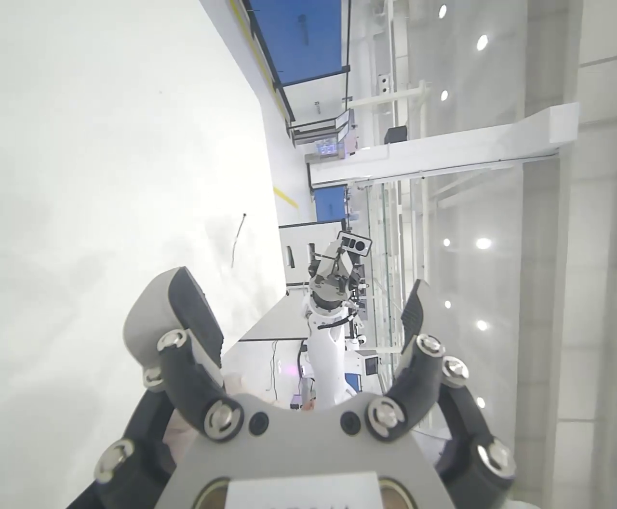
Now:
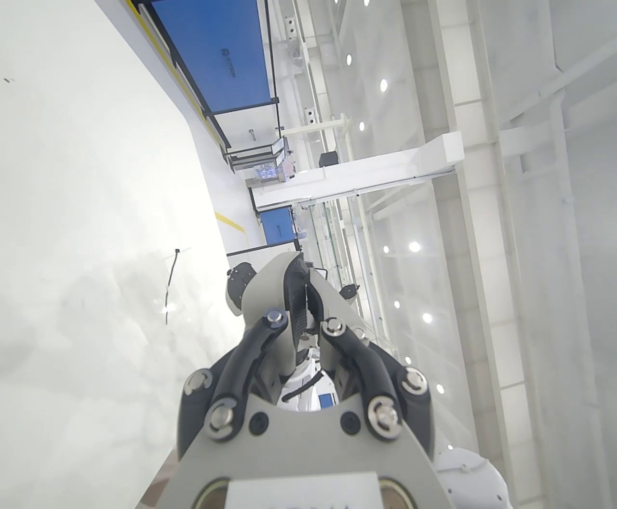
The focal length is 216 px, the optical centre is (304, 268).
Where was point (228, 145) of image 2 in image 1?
[293, 118]
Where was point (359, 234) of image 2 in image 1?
[417, 221]
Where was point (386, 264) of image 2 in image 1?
[444, 259]
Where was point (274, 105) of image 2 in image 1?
[345, 74]
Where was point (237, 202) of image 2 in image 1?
[294, 177]
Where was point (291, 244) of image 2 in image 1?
[338, 223]
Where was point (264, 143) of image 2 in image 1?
[328, 116]
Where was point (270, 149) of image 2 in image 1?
[333, 123]
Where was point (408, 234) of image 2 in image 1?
[477, 228]
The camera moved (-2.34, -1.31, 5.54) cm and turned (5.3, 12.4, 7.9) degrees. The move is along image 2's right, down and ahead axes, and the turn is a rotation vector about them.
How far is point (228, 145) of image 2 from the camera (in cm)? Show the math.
Match in image 1: (293, 118)
Lens distortion: small
With the camera's turn undone = (293, 118) rotated by (-5.3, -12.4, -7.9) degrees = (228, 146)
Shift in y = 146 - 145 = 1 px, too small to triangulate
Depth by eye ~ 322.1 cm
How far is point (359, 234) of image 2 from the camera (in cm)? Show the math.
Match in image 1: (417, 221)
Lens distortion: small
With the camera's turn undone = (417, 221) rotated by (-5.3, -12.4, -7.9) degrees = (356, 234)
Shift in x = 356 - 359 = -3 px, too small to triangulate
Depth by eye ~ 528.5 cm
